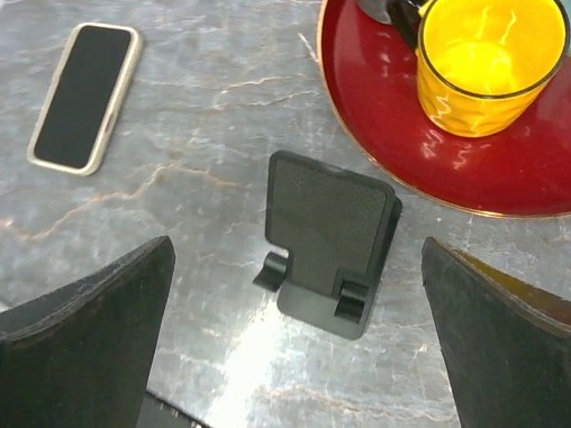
> Let me know the length of the phone near 93,73. In meters, please.
about 0.152 m
> Measure the straight-line distance from the phone near 93,73 to the yellow cup near 490,39. In meters, please.
about 0.358 m
